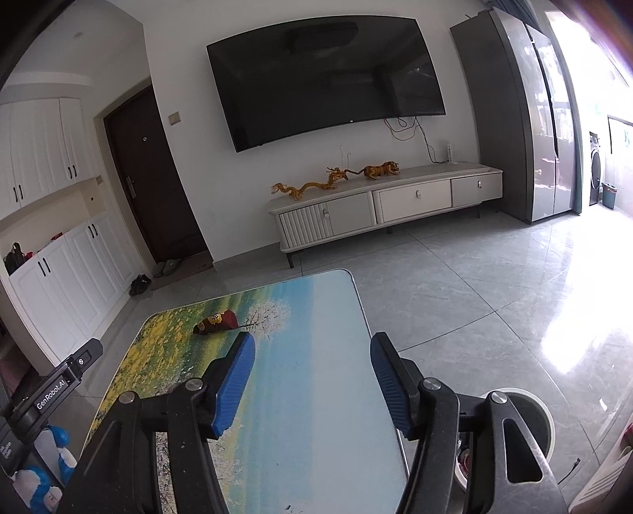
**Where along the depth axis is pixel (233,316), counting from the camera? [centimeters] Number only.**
46.7

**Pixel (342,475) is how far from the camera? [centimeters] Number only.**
19.6

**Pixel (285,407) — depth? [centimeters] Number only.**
29.3

